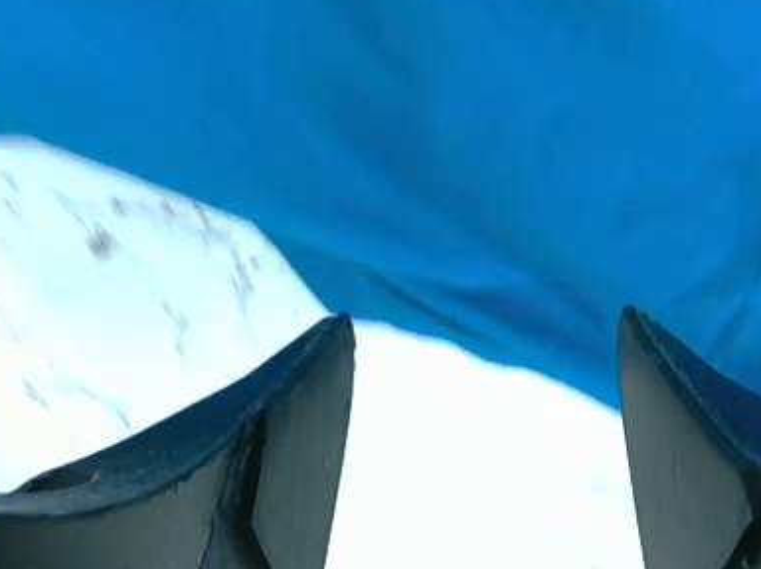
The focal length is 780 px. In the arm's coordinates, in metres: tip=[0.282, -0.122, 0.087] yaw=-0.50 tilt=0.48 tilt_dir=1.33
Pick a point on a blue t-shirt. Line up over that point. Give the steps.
Blue t-shirt: pixel (544, 42)
Going straight down, the gripper lands at: (520, 190)
Error right in the picture ≈ 0.006 m
Error up in the picture ≈ 0.041 m
Picture right, in the arm's axes = (cos(yaw), sin(yaw)) = (cos(-0.50), sin(-0.50)) = (0.878, -0.479)
Picture up, in the arm's axes = (-sin(yaw), cos(yaw)) = (0.479, 0.878)
Move = error right * picture right + error up * picture up = 0.006 * (0.878, -0.479) + 0.041 * (0.479, 0.878) = (0.025, 0.033) m
Target = tip + move = (0.282, -0.122) + (0.025, 0.033) = (0.307, -0.089) m
Distance to move = sqrt(0.025^2 + 0.033^2) = 0.041 m
Lined up before moving (within 0.02 m)? 0.041 >= 0.02, so no
